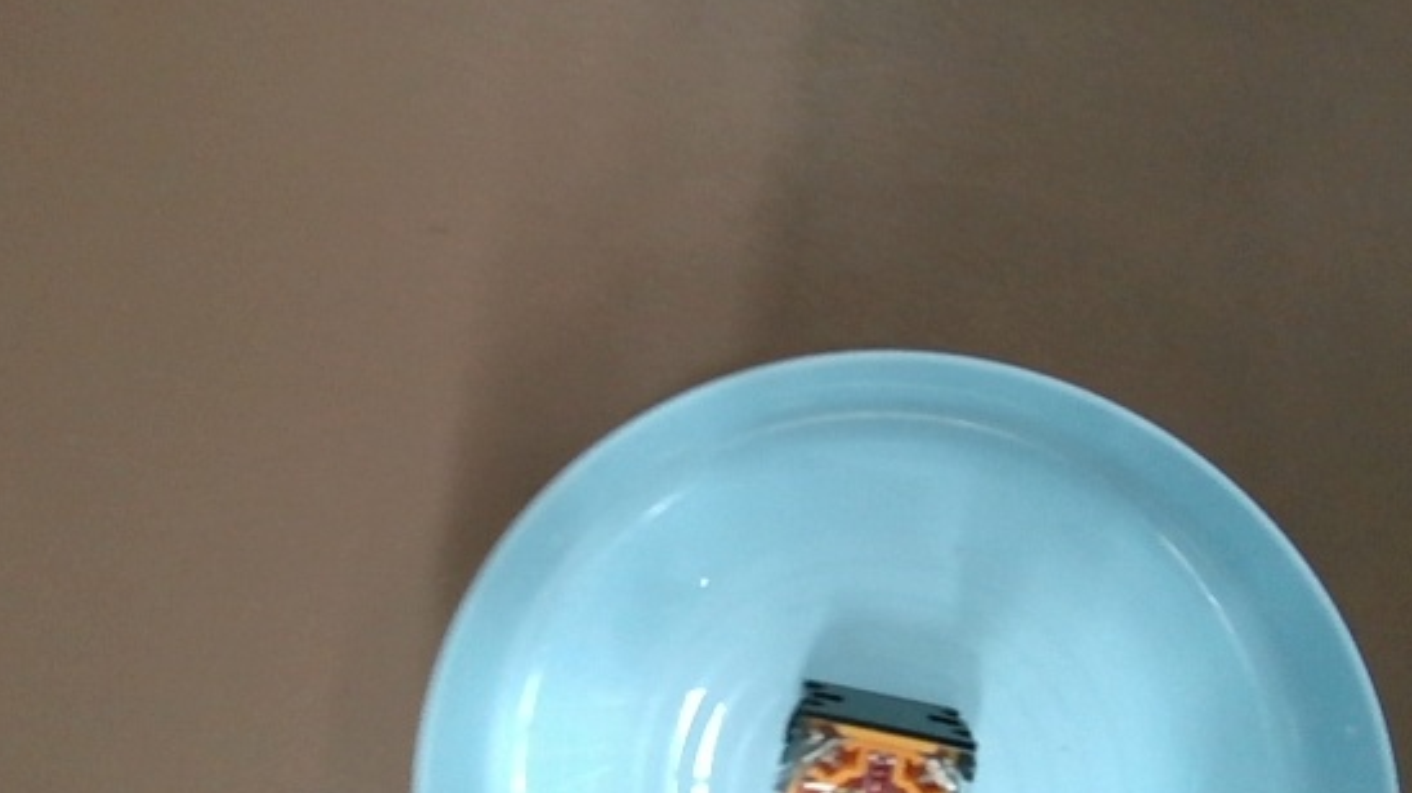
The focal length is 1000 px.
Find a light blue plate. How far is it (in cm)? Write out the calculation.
Position in the image: (957, 531)
Endpoints: (416, 780), (1346, 636)
Size in the image = sqrt((1346 - 416)^2 + (780 - 636)^2) = 941 px
Real size ≈ 18.1 cm
Distance = focal length * real size / size in the image = 1000 * 18.1 / 941 = 19.2 cm
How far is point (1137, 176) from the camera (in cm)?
19.9
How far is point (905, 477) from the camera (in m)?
0.20
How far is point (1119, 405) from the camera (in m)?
0.20
